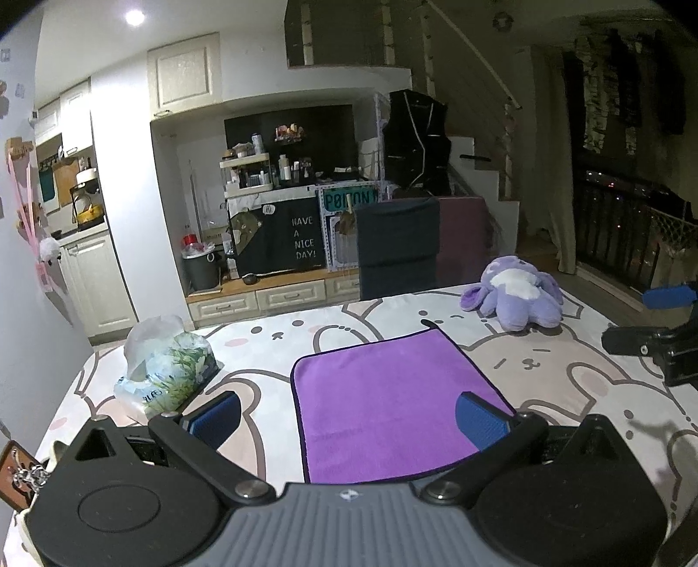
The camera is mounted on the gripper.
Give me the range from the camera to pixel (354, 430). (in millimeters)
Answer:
roughly 411mm
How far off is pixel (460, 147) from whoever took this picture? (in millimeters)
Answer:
roughly 1954mm
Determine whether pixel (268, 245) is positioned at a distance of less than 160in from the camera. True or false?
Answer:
true
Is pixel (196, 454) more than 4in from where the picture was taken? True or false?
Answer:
false
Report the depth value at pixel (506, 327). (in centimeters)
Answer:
roughly 57.1cm
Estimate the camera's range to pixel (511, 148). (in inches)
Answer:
roughly 80.9in
